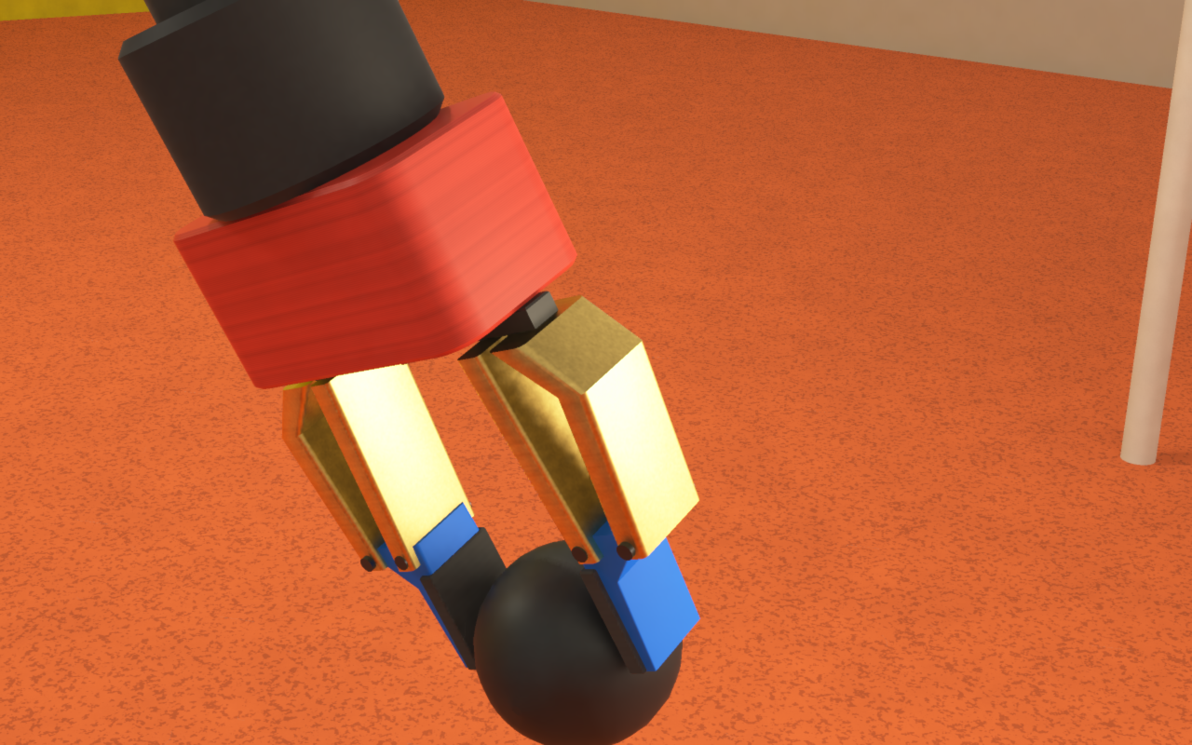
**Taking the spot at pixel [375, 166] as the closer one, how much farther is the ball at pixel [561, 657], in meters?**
0.054

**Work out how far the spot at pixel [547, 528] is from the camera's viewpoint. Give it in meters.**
1.148

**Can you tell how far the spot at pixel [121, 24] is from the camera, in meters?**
3.926

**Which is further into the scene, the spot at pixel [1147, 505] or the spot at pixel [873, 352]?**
spot at pixel [873, 352]

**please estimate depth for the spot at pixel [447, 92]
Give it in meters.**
3.033

